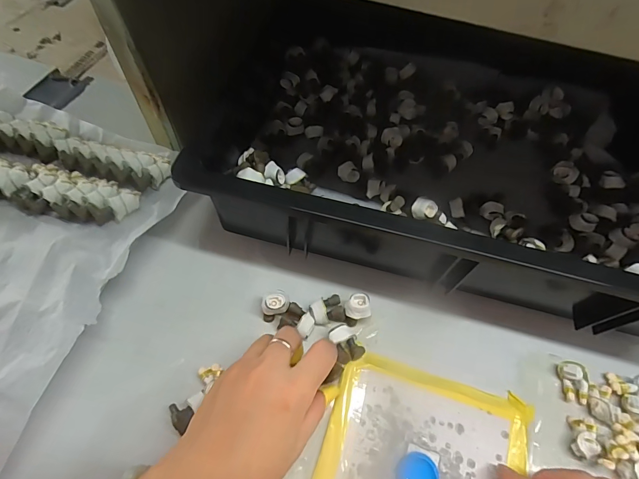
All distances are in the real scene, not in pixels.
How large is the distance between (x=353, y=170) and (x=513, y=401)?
0.811 ft

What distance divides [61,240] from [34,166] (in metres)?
0.094

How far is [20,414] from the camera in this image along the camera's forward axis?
0.233 metres

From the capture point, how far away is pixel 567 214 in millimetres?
358

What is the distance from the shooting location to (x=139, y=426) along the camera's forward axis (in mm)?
272

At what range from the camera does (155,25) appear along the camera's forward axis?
0.879 ft

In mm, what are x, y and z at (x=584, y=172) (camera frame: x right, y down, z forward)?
(289, -73, 384)

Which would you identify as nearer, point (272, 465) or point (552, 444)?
point (272, 465)

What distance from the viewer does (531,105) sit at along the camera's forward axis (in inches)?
16.63

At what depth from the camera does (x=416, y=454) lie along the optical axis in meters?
0.261

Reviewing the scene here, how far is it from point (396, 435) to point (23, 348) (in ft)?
0.918

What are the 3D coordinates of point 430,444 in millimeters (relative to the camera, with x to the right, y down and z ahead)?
(84, 156, 267)

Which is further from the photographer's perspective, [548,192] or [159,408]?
[548,192]

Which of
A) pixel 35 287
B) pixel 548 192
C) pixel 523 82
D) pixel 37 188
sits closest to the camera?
pixel 35 287

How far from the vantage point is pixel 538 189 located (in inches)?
14.93

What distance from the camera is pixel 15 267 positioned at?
0.282m

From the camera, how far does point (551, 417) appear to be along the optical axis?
28.8 cm

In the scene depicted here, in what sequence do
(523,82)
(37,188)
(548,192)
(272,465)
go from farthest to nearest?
(523,82) → (548,192) → (37,188) → (272,465)

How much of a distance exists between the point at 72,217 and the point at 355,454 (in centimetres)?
30.5

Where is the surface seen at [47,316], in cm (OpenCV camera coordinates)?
(-20.1, 5.7, 26.1)

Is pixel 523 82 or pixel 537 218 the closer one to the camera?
pixel 537 218

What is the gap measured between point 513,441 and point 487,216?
194 mm

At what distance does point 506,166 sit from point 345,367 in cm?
28.3
